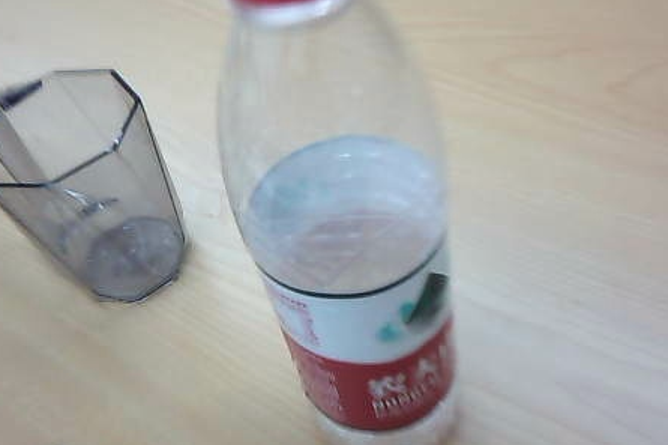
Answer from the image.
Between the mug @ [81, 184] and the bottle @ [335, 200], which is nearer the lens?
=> The bottle, it seems.
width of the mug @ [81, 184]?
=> Somewhere near 7.3 centimetres.
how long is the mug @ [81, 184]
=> Looks like 11.8 centimetres.
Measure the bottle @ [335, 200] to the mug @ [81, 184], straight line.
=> Roughly 15.8 centimetres.
